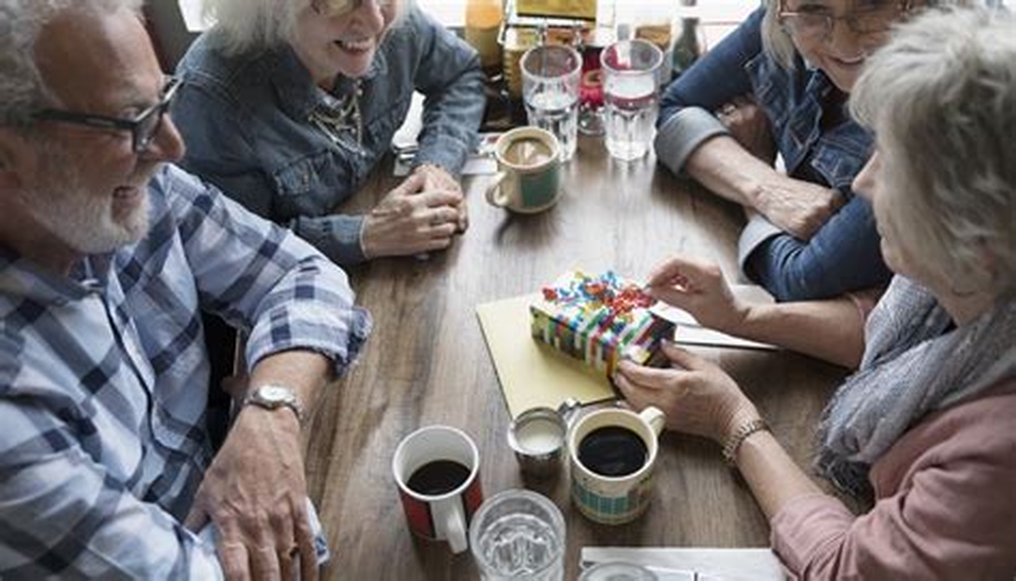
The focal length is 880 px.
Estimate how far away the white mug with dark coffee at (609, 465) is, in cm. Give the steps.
Edges: (613, 407), (613, 525)
Real size: about 15.4 cm
Apparent size = 525 - 407 = 118 px
Depth = focal length * real size / apparent size = 880 * 15.4 / 118 = 114.8 cm
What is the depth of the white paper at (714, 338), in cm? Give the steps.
Edges: (655, 303), (773, 302)
Real size: about 18.4 cm
Apparent size = sqrt((773 - 655)^2 + (303 - 302)^2) = 118 px
Depth = focal length * real size / apparent size = 880 * 18.4 / 118 = 137.2 cm
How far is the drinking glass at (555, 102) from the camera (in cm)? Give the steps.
Edges: (570, 46), (563, 159)
Real size: about 22.1 cm
Apparent size = sqrt((570 - 563)^2 + (159 - 46)^2) = 113 px
Depth = focal length * real size / apparent size = 880 * 22.1 / 113 = 172.1 cm
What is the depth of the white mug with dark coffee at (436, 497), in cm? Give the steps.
Edges: (450, 426), (451, 552)
Real size: about 16.4 cm
Apparent size = sqrt((451 - 450)^2 + (552 - 426)^2) = 126 px
Depth = focal length * real size / apparent size = 880 * 16.4 / 126 = 114.5 cm
